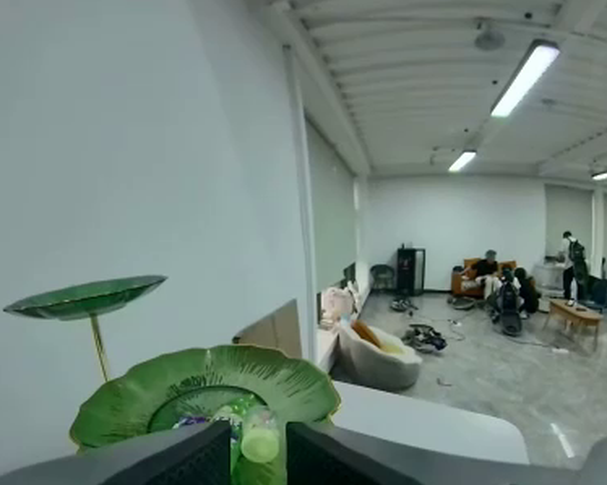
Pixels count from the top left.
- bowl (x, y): (145, 393)
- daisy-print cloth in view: No.
